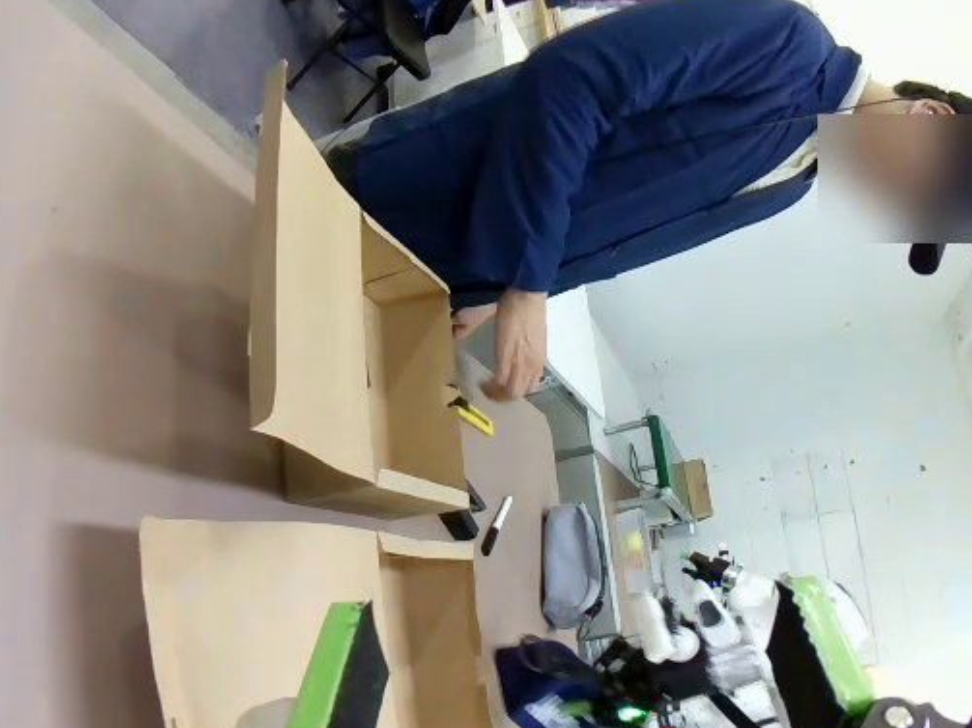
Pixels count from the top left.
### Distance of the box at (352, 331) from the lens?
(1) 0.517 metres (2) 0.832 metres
(1) 0.517 metres

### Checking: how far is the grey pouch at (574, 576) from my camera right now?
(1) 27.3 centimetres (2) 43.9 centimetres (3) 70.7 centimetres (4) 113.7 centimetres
(4) 113.7 centimetres

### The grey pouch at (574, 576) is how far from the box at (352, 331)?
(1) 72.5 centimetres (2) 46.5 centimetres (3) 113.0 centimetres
(1) 72.5 centimetres

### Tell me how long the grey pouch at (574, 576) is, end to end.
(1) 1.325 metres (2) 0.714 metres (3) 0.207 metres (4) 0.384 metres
(3) 0.207 metres

